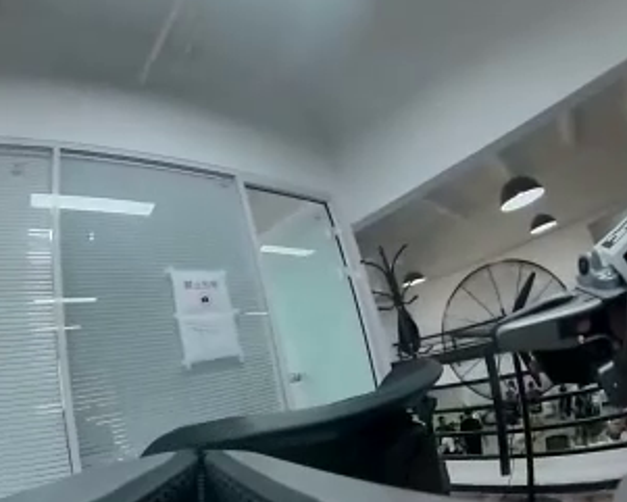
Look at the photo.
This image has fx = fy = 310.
Measured from the camera, the point at (169, 286) is one hundred twenty-nine centimetres away.
The depth of the point at (371, 140) is two hundred fifty-one centimetres.
The depth of the point at (194, 151) exceeds that of the point at (128, 384) by seventy-five centimetres.
The actual distance between the point at (194, 151) and the point at (169, 286) is close to eighty-seven centimetres.
Between the point at (205, 288) and the point at (301, 334), the one more in the foreground is the point at (205, 288).
In this image, the depth of the point at (357, 294) is roughly two hundred thirty-two centimetres.
